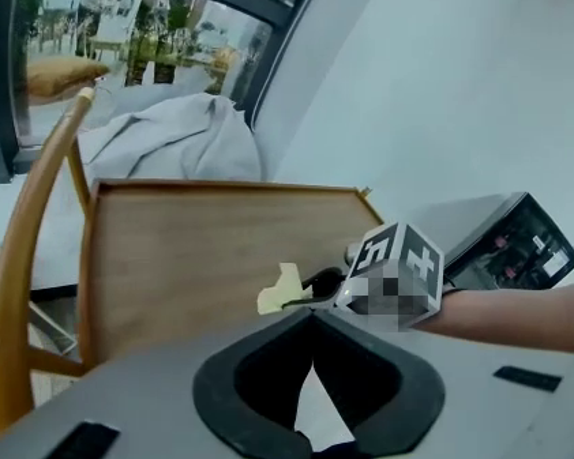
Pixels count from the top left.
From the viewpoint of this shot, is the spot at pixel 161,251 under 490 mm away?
Yes.
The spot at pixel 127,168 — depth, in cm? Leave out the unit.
47.9
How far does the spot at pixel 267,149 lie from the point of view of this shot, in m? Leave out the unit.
0.714
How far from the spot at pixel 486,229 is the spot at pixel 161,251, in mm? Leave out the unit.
1156
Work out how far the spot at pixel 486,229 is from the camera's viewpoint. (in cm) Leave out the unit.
69.8
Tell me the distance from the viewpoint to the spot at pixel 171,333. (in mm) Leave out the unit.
215
